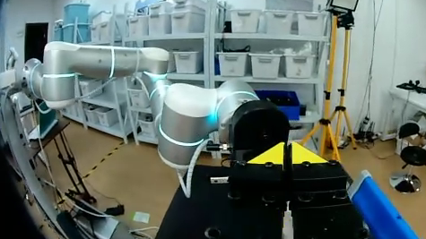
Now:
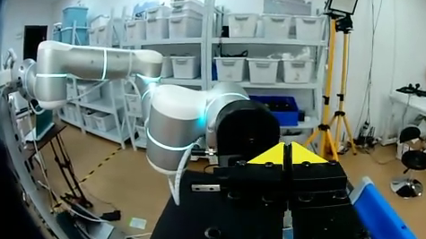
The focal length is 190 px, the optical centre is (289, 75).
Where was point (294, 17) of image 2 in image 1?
[296, 13]
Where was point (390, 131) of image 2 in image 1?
[390, 126]
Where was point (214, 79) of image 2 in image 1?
[217, 73]
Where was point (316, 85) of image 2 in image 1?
[317, 80]
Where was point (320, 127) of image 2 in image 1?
[321, 122]
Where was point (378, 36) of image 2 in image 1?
[379, 32]
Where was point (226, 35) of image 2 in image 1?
[229, 30]
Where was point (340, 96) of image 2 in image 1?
[341, 91]
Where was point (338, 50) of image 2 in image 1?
[339, 46]
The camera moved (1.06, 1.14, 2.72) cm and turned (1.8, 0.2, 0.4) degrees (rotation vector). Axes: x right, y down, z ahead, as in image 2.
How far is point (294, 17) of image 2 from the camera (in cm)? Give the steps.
In image 1: (296, 13)
Lens distortion: small
Corrected for the turn = (296, 13) rotated by (-1.8, -0.2, -0.4) degrees = (295, 20)
Disparity in y = 20 - 17 = 3 px, too small to triangulate
Depth by eye ≈ 176.5 cm
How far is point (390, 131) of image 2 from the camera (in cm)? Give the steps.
In image 1: (390, 126)
Lens distortion: too large to triangulate
Depth by eye ≈ 257.1 cm
